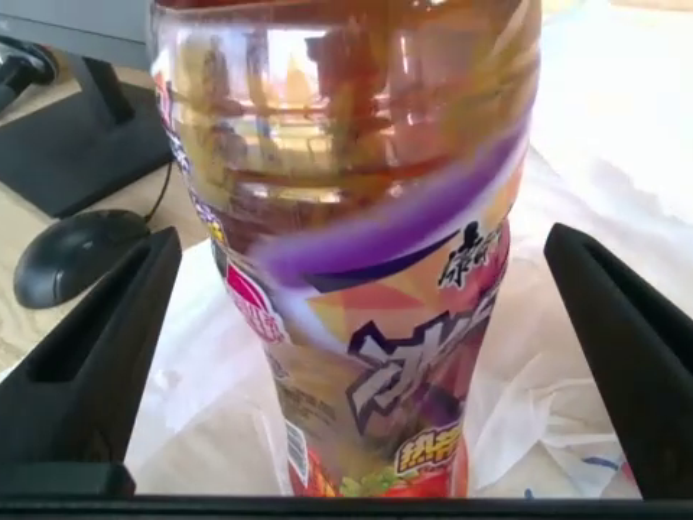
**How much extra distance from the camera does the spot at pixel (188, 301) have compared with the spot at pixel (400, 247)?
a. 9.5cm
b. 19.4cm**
b.

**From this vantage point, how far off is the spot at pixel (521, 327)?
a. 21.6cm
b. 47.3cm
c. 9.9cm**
a.

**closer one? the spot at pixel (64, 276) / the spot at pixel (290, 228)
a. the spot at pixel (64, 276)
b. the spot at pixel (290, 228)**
b.

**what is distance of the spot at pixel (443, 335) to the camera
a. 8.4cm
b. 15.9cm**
a.

